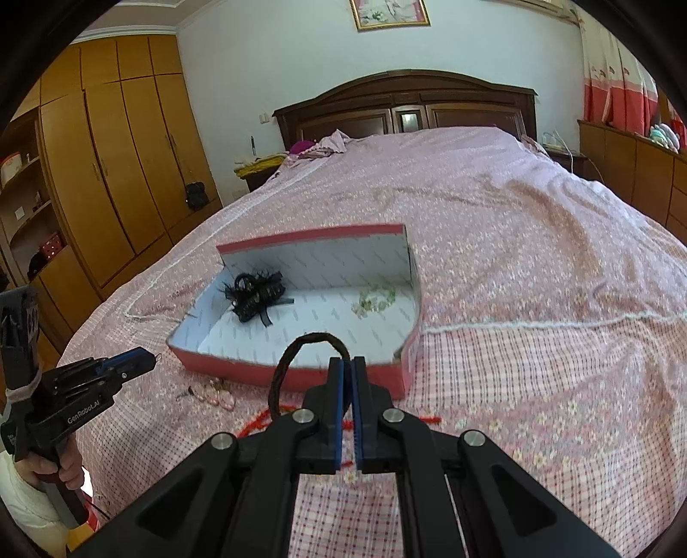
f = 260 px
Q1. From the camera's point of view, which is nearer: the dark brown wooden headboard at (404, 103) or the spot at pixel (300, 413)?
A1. spot at pixel (300, 413)

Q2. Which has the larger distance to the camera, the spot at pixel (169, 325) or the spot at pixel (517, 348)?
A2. spot at pixel (169, 325)

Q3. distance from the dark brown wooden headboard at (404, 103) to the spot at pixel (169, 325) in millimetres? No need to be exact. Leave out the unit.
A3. 1988

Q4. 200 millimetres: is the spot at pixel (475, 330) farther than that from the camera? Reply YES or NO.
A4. YES

